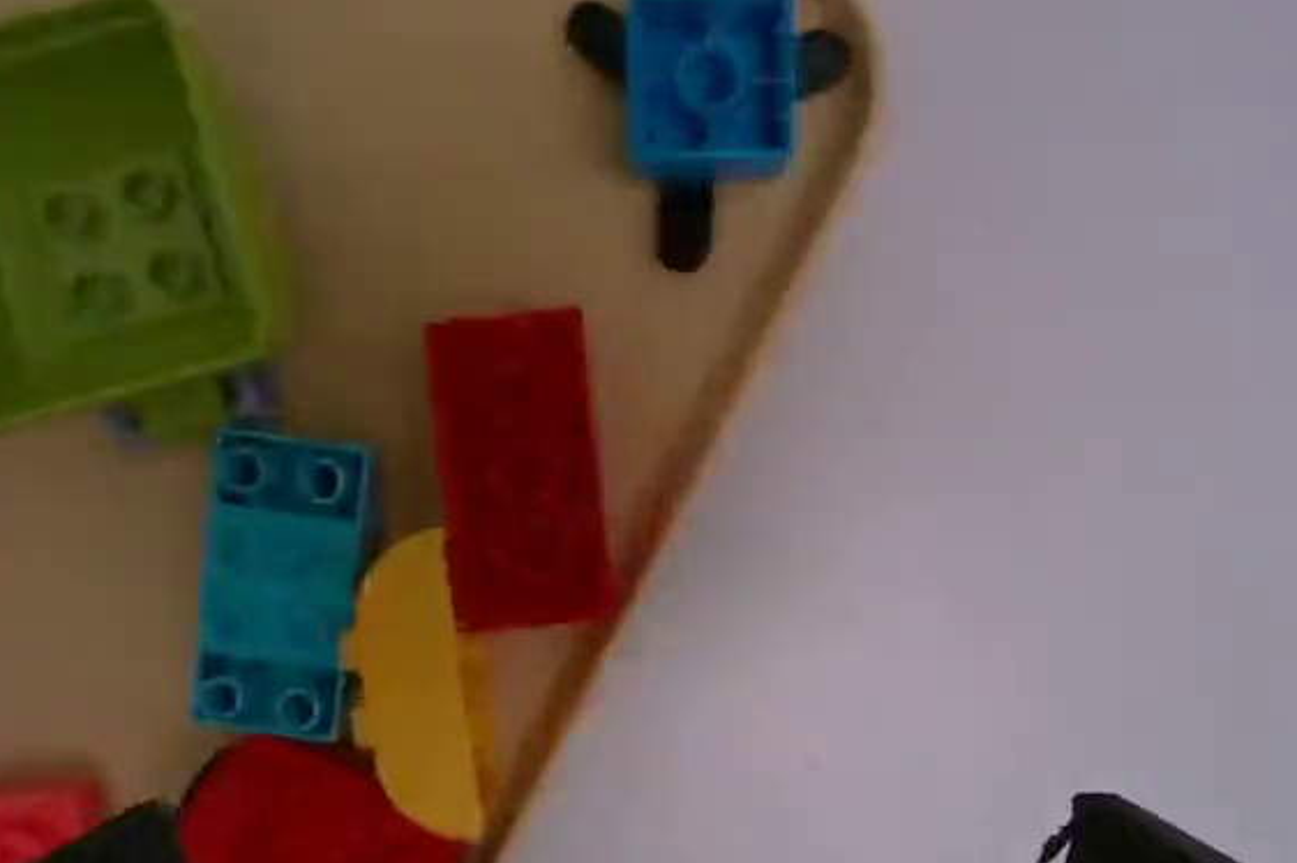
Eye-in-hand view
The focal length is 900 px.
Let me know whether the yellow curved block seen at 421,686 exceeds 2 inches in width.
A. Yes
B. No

B. No

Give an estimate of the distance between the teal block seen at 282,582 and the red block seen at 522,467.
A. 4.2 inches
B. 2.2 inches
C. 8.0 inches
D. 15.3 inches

B. 2.2 inches

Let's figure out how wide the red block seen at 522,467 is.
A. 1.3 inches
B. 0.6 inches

A. 1.3 inches

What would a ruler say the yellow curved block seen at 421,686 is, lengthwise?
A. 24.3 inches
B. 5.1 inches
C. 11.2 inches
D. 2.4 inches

D. 2.4 inches

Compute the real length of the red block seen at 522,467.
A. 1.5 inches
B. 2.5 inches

B. 2.5 inches

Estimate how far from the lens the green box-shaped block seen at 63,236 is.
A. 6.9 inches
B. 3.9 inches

A. 6.9 inches

